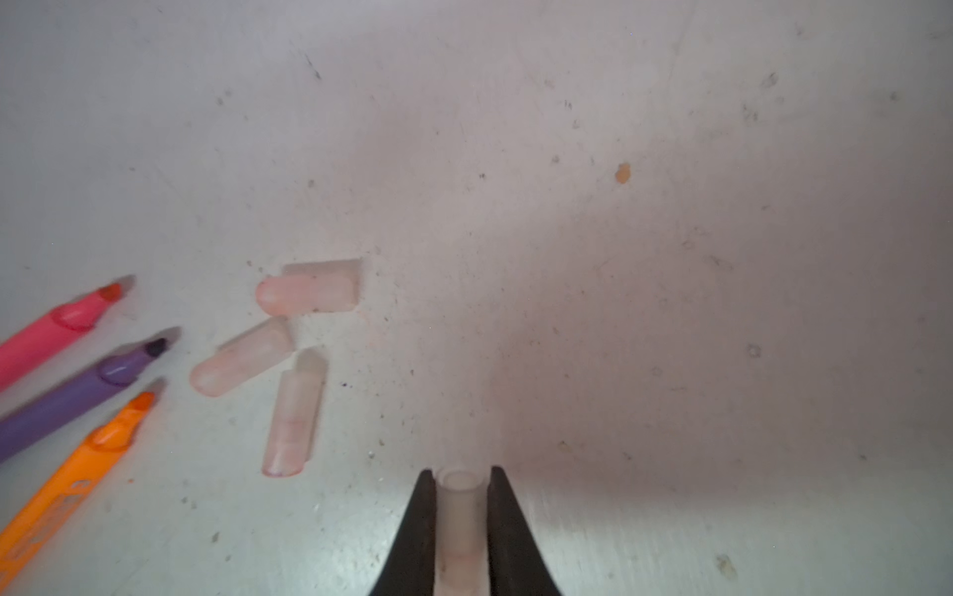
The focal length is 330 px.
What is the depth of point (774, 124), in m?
0.127
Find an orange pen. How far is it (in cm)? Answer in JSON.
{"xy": [67, 475], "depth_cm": 13.5}
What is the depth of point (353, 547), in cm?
13.2
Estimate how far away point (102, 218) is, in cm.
16.1
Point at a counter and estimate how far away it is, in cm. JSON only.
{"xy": [670, 259], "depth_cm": 12.7}
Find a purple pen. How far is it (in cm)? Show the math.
Location: (77, 393)
Endpoints: (76, 374), (95, 407)
Apparent size = √((95 - 76)² + (407 - 374)²) = 38 px
Real size ≈ 1.5 cm
Distance = focal length × real size / apparent size = 330 × 1.5 / 38 = 13.0 cm
